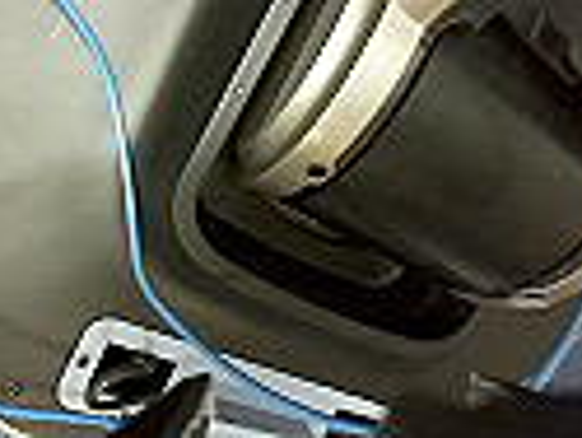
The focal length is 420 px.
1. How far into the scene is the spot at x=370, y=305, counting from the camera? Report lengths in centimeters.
around 28.9cm
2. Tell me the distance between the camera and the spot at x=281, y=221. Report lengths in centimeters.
around 28.6cm
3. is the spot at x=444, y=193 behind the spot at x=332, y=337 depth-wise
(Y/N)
N
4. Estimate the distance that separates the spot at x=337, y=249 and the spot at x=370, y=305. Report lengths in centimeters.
around 4.6cm
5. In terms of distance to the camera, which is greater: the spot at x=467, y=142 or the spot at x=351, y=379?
the spot at x=351, y=379
